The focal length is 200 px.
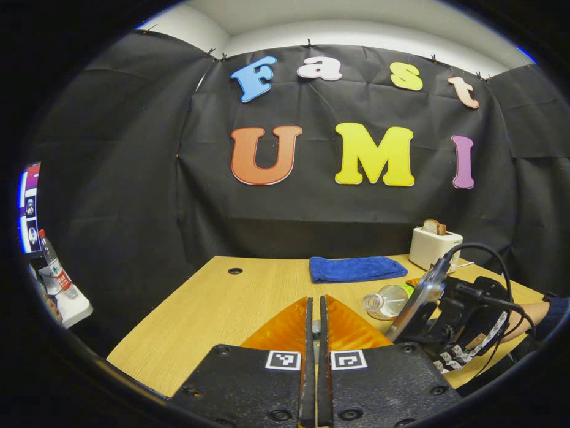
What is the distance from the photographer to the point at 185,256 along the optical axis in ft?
2.77

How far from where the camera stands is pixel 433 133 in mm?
638

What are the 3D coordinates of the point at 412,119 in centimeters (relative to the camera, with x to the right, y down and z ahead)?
(56.2, -50.5, 66.0)

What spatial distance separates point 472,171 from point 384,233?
0.59m

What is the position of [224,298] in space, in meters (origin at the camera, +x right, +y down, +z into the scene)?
(-0.175, 0.258, 0.476)

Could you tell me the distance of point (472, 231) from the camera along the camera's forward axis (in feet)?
2.00

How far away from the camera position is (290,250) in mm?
787

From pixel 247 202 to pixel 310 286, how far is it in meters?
0.46

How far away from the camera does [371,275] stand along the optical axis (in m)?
0.56

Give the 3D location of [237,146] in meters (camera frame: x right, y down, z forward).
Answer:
(-0.224, -0.345, 0.823)

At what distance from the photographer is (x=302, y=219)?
0.76 metres

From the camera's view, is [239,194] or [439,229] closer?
[439,229]

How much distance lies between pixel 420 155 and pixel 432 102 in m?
0.40

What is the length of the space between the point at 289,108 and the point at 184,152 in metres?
0.55

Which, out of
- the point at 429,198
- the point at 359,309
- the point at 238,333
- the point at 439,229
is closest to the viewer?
the point at 238,333

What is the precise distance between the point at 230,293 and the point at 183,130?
86.7cm

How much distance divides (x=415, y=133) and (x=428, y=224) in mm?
465

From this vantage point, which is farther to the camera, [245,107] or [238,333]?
[245,107]

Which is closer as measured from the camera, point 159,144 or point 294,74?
point 159,144

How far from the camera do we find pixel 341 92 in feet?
2.37

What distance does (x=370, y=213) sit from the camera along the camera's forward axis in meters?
0.72

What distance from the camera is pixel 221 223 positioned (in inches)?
32.64

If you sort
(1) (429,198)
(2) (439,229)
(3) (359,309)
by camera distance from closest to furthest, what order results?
1. (3) (359,309)
2. (2) (439,229)
3. (1) (429,198)
